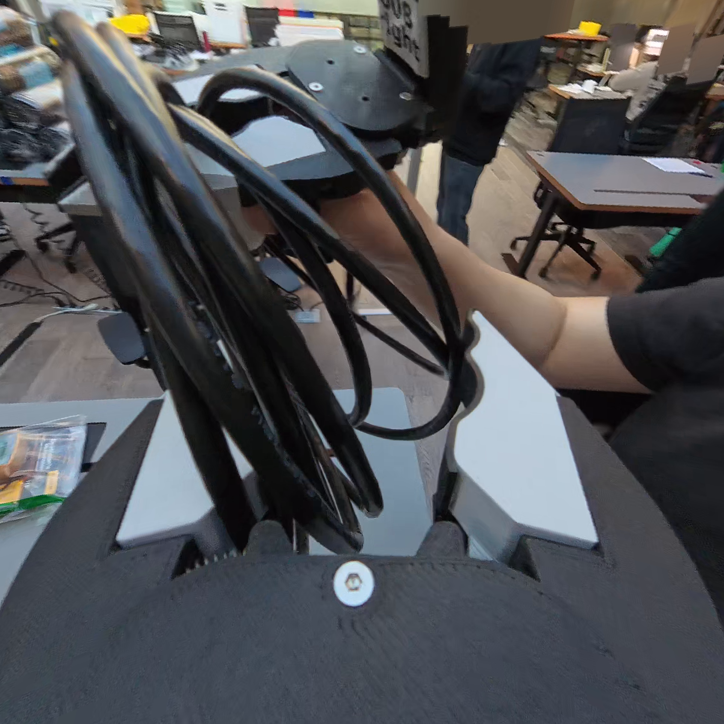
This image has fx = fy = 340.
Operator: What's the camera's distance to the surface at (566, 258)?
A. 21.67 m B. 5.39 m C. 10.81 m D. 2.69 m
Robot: D. 2.69 m
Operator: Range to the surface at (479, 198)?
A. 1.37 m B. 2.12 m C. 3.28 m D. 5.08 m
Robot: C. 3.28 m
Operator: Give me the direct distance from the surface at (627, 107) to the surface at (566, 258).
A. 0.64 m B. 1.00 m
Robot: B. 1.00 m
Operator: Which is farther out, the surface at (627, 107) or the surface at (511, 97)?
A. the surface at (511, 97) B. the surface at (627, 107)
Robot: B. the surface at (627, 107)
